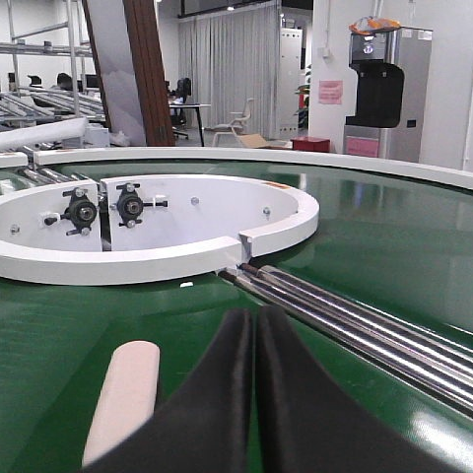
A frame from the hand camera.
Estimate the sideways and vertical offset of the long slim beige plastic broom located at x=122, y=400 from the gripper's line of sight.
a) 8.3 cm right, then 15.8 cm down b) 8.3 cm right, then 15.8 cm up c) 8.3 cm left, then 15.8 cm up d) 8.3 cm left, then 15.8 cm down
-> d)
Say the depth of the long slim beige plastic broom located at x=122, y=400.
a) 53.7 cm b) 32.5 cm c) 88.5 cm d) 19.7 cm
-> b)
